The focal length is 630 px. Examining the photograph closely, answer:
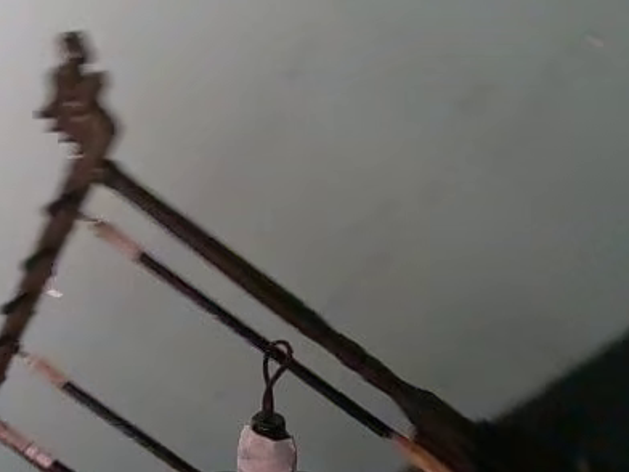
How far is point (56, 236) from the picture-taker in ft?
1.032

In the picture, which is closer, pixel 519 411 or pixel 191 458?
pixel 519 411

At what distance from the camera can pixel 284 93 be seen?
1.393 ft

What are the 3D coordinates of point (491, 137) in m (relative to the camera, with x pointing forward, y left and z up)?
(0.413, -0.108, 0.060)

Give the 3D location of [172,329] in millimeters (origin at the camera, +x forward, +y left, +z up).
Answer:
(546, 126, -83)

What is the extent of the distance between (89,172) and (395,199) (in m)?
0.222

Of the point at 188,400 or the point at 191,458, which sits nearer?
the point at 188,400

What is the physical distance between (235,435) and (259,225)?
0.776 ft

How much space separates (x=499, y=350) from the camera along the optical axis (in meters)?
0.487

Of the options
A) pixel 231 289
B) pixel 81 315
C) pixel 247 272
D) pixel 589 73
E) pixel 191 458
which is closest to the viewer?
pixel 247 272

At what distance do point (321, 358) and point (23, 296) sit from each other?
10.32 inches

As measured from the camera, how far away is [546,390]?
486 millimetres

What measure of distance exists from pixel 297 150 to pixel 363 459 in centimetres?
30.0

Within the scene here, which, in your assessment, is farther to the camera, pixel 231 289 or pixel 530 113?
pixel 231 289

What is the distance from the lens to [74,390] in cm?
36.0

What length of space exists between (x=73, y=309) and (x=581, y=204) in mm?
421

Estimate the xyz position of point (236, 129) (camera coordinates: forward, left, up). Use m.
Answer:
(0.443, 0.055, 0.074)

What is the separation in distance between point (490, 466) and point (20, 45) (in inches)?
16.23

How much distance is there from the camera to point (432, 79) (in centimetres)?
40.3

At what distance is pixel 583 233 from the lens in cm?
43.2

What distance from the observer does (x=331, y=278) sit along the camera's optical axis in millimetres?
487

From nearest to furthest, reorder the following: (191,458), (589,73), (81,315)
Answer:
(589,73) → (81,315) → (191,458)

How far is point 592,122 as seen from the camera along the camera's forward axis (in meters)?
0.398
